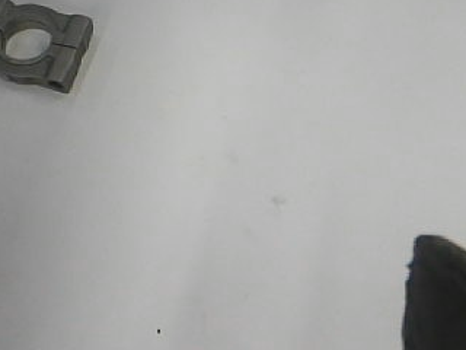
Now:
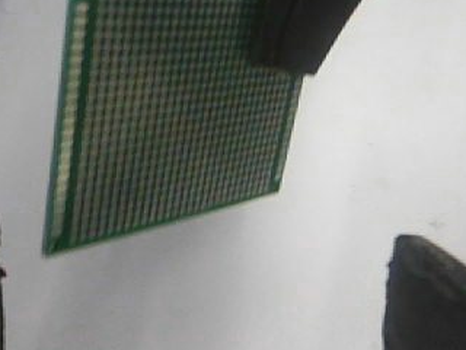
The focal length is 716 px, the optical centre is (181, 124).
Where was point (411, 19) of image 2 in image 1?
[277, 3]
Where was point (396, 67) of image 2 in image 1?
[259, 47]
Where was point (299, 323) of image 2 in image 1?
[137, 291]
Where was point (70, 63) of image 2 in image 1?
moved
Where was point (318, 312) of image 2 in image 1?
[157, 282]
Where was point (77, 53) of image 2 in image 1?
moved
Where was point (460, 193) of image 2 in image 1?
[307, 172]
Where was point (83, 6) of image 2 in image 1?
moved
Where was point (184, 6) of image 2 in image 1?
moved
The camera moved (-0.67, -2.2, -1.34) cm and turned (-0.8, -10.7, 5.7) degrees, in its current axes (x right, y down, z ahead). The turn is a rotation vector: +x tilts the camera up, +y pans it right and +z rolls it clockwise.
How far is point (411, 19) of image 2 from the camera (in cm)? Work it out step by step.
Same point in image 1: (277, 3)
Lens distortion: small
With the camera's turn undone = (277, 3) rotated by (0.8, 10.7, -5.7) degrees = (405, -29)
Disparity in y = -29 - 19 = -48 px
Pixels from centre = -29 - 124 = -153 px
Depth = (focal length · move down - pixels from centre · move ahead) / disparity = (716 · (-2.2) - (-153) · (-1.34)) / (-48) = (-1575.2 - 205.02) / (-48) = -1780.22 / (-48) = 37.1 cm
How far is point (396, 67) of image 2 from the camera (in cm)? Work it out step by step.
Same point in image 1: (259, 47)
Lens distortion: small
With the camera's turn undone = (259, 47) rotated by (0.8, 10.7, -5.7) degrees = (390, 19)
Disparity in y = 19 - 67 = -48 px
Pixels from centre = 19 - 124 = -105 px
Depth = (focal length · move down - pixels from centre · move ahead) / disparity = (716 · (-2.2) - (-105) · (-1.34)) / (-48) = (-1575.2 - 140.7) / (-48) = -1715.9 / (-48) = 35.7 cm
